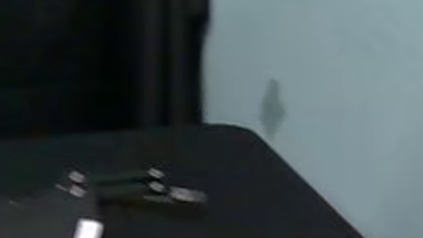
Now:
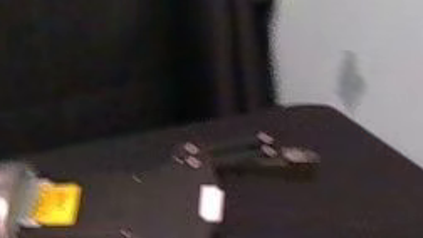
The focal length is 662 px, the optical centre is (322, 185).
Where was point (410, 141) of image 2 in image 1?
[321, 175]
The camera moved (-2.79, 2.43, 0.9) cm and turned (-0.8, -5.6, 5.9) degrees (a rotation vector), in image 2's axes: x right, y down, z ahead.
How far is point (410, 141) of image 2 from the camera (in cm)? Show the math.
Same point in image 1: (321, 175)
Lens distortion: small
Corrected for the turn = (321, 175) rotated by (0.8, 5.6, -5.9) degrees = (384, 163)
Shift in x = 384 - 410 = -26 px
Pixels from centre = 384 - 322 = 62 px
Depth = (focal length × move right - pixels from centre × move ahead) / shift = (662 × (-2.79) - 62 × 0.9) / (-26) = (-1846.98 - 55.8) / (-26) = -1902.78 / (-26) = 73.2 cm
